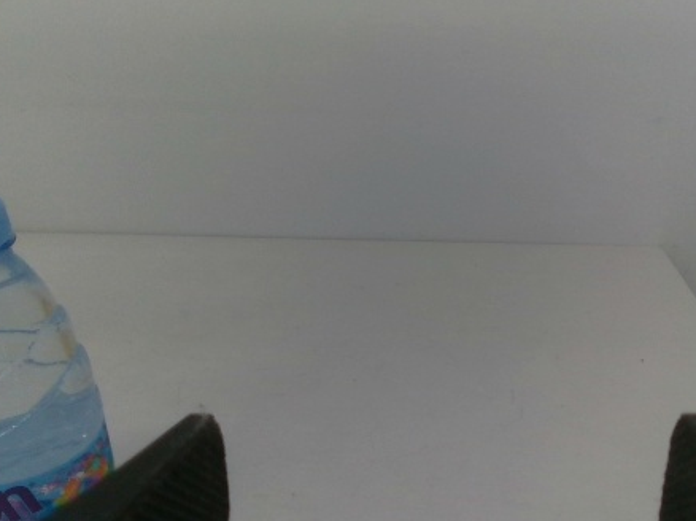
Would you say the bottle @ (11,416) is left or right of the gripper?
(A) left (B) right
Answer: (A) left
